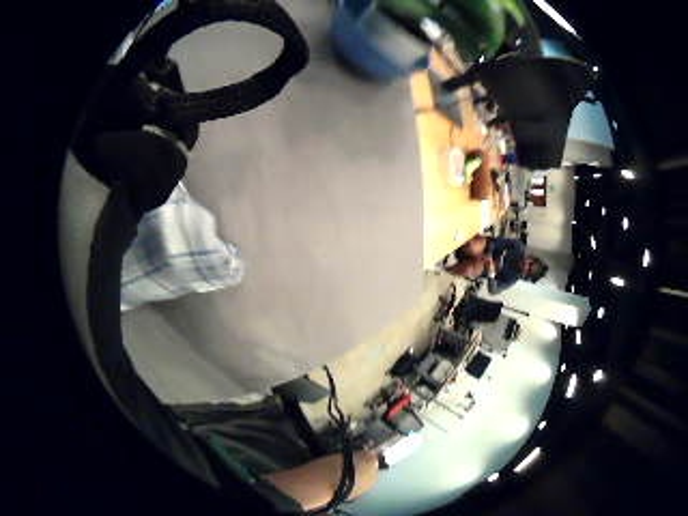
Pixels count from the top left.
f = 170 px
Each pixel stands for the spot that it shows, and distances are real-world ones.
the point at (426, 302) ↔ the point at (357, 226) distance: 2.14 m
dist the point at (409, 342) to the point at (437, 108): 2.43 m
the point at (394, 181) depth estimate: 0.23 m
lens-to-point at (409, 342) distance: 1.88 m
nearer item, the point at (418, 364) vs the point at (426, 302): the point at (426, 302)
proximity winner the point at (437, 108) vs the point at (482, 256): the point at (437, 108)
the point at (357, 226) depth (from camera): 0.21 m
